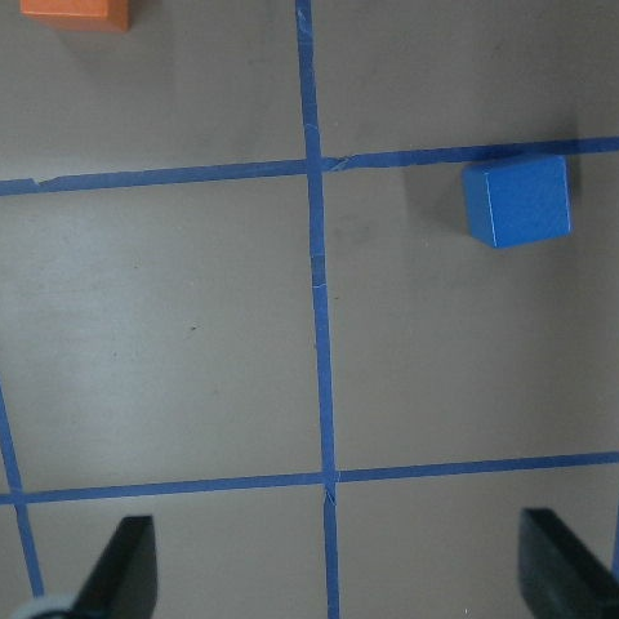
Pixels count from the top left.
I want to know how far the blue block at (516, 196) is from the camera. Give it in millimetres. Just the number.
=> 364
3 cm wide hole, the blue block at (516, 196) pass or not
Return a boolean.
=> False
